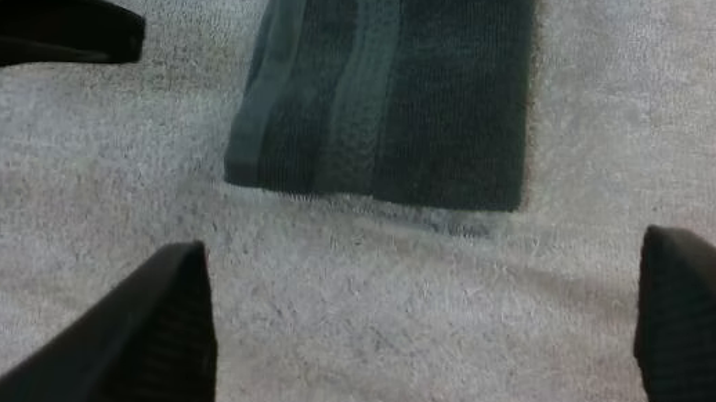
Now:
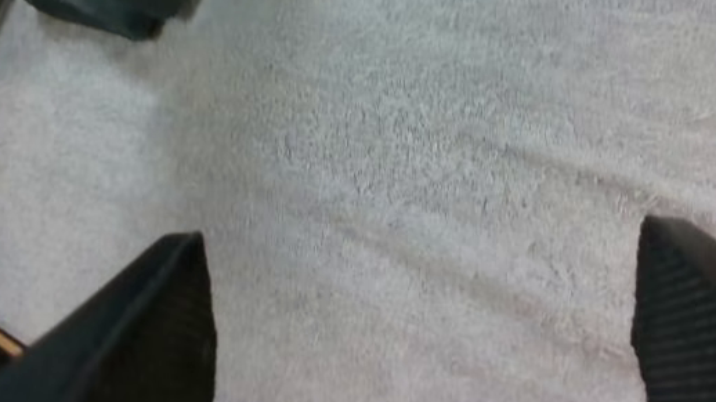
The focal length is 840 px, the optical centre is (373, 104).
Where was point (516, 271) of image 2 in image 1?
[240, 314]
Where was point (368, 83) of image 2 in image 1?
[82, 146]
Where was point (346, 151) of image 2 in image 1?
[62, 217]
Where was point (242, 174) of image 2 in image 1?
out of view
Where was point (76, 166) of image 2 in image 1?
out of view
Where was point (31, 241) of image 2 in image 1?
out of view
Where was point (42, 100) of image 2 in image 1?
out of view
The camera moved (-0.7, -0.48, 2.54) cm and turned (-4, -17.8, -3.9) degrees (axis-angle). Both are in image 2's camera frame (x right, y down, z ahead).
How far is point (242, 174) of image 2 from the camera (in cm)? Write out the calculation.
Same point in image 1: out of view, so can't triangulate
Estimated depth ≈ 49.7 cm
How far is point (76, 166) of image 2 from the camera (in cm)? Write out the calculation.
Same point in image 1: out of view, so can't triangulate
Estimated depth ≈ 57.0 cm
